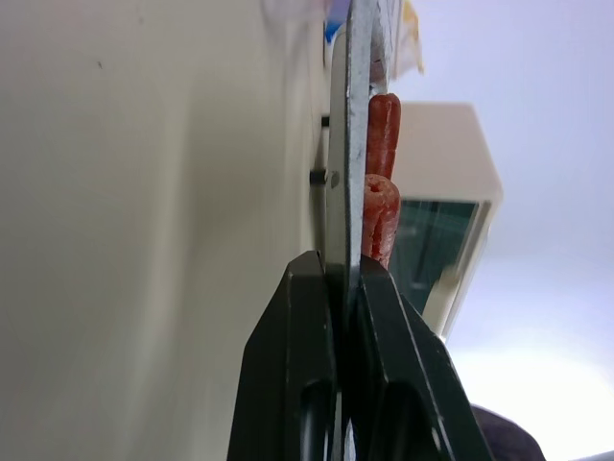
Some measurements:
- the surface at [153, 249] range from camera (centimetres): 9.9
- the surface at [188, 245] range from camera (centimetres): 11.6
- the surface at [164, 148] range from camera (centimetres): 10.4
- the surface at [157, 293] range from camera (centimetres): 10.1
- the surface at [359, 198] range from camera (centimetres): 6.9
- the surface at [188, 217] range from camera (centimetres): 11.6
